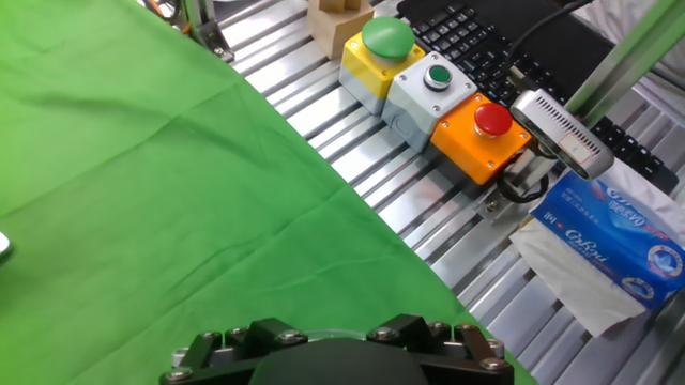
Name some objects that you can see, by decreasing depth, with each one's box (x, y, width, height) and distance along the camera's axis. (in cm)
1. black keyboard: [411, 3, 268, 191]; 64.7 cm
2. wooden block: [307, 0, 67, 59]; 59.2 cm
3. yellow push button box: [339, 17, 86, 97]; 53.5 cm
4. orange push button box: [430, 93, 101, 93]; 51.7 cm
5. green cloth: [0, 0, 475, 385]; 50.1 cm
6. blue tissue pack: [531, 172, 154, 137]; 46.3 cm

